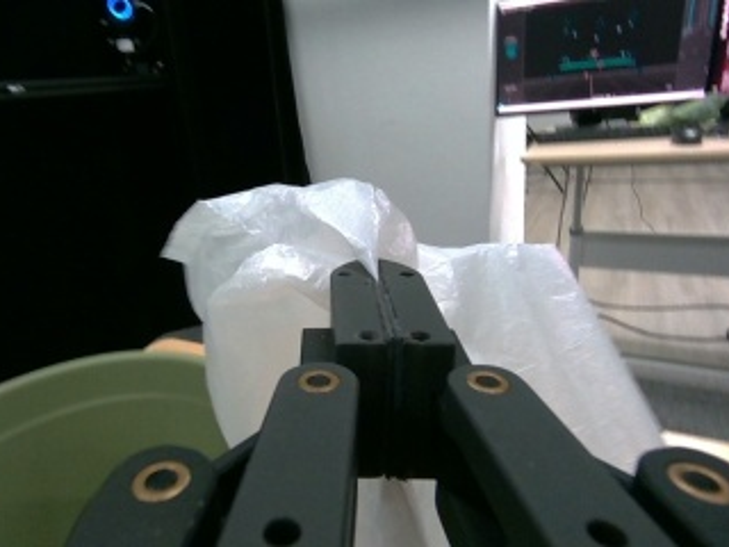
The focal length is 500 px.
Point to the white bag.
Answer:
(304, 263)

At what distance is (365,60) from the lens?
1757mm

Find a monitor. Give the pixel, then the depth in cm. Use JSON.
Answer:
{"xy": [604, 53], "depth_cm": 158.1}

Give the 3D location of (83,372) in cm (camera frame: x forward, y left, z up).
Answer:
(31.7, 18.8, -6.6)

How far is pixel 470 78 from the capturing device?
1.664 m

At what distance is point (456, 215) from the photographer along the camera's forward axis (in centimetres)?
185.3

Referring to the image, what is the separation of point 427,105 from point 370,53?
10.80 inches

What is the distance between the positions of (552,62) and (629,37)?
218 mm

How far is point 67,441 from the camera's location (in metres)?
0.319

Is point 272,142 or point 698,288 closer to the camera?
point 272,142

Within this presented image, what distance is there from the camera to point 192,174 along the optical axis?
5.124 feet

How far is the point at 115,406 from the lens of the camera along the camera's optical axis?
12.89 inches

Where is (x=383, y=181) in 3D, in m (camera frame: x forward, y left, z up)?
(1.906, -0.070, 0.353)

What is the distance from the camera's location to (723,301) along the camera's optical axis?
204.7 centimetres

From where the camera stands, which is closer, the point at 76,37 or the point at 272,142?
the point at 76,37

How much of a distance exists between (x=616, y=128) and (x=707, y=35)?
1.076 ft

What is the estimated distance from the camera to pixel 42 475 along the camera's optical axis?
1.020 feet

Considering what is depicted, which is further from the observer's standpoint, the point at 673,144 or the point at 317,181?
the point at 317,181

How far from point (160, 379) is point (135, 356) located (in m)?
0.023
